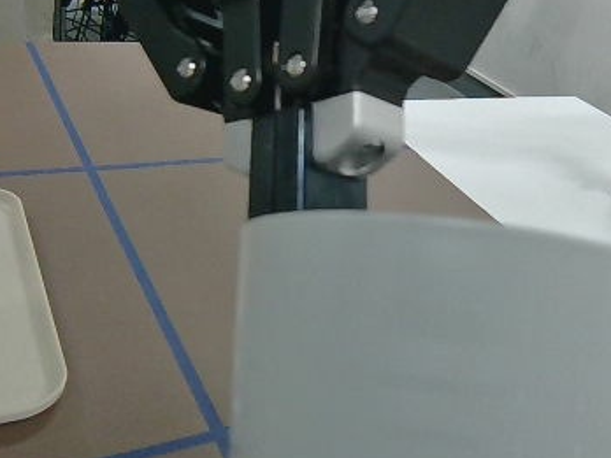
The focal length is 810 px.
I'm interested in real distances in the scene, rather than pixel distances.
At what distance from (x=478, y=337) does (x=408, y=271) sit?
0.050ft

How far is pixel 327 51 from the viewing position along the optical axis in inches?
6.68

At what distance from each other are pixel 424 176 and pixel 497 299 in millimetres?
865

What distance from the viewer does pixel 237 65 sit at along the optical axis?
0.625 feet

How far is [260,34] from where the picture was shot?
18.7 cm

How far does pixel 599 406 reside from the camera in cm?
13.3

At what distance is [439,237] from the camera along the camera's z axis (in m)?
0.128

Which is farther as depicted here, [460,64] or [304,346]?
[460,64]

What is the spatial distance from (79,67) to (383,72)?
3.363ft

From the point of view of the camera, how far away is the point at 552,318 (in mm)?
128

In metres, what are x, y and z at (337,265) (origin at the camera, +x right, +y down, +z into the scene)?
(0.005, 0.006, 0.136)

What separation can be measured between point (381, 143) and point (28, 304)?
55.4cm

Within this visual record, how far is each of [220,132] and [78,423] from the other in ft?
1.656

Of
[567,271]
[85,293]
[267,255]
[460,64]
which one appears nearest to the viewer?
[567,271]

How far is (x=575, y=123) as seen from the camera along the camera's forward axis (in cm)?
152.6

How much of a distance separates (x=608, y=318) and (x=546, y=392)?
1.6 centimetres

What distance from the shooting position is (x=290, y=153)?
175 mm

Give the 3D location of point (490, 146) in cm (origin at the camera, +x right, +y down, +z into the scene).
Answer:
(31.8, -14.1, 136.9)

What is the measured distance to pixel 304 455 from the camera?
0.142 m

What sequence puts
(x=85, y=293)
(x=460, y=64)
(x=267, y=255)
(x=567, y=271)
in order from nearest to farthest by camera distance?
(x=567, y=271) → (x=267, y=255) → (x=460, y=64) → (x=85, y=293)

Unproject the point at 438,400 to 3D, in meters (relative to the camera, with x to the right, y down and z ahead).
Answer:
(0.021, 0.028, 0.131)

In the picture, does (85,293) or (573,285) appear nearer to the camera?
(573,285)

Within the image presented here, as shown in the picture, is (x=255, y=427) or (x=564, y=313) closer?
(x=564, y=313)
